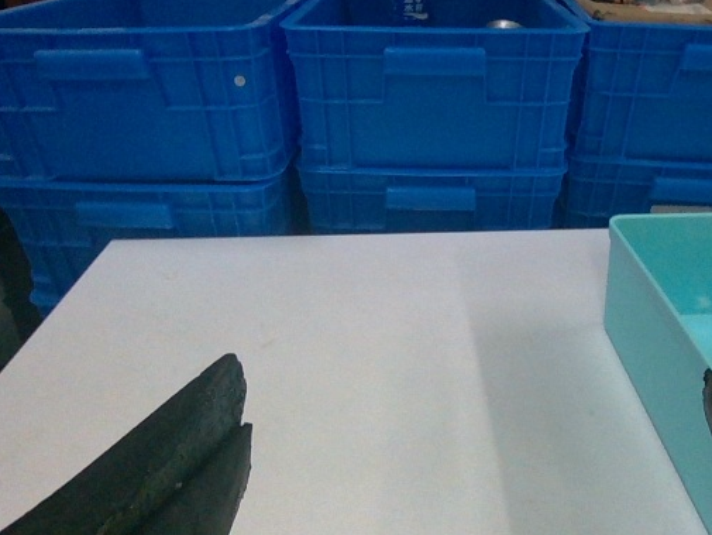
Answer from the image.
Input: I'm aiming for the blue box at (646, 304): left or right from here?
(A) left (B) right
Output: B
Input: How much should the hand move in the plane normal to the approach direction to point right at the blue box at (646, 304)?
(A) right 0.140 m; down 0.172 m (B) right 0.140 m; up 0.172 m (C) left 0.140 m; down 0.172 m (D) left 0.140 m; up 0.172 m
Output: A
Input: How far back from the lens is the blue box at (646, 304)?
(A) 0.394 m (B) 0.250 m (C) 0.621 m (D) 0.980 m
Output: A
